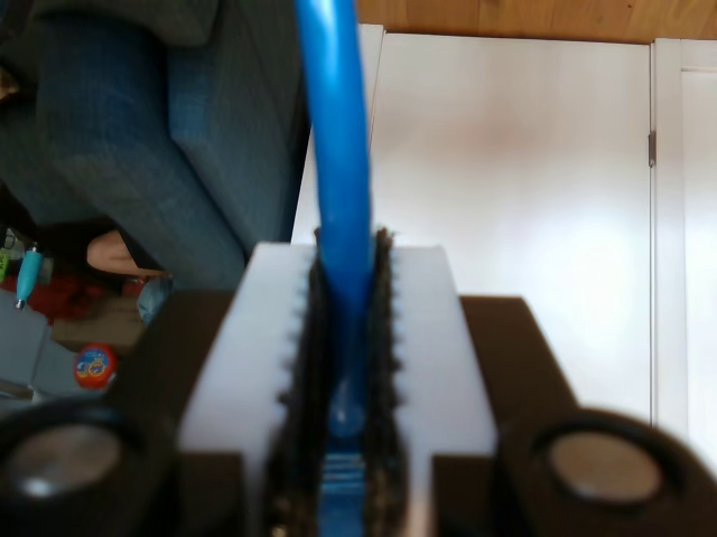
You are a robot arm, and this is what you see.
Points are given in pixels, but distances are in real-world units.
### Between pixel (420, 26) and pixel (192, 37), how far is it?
1.04 m

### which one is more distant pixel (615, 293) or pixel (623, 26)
pixel (623, 26)

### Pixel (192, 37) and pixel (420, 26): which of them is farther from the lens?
pixel (420, 26)

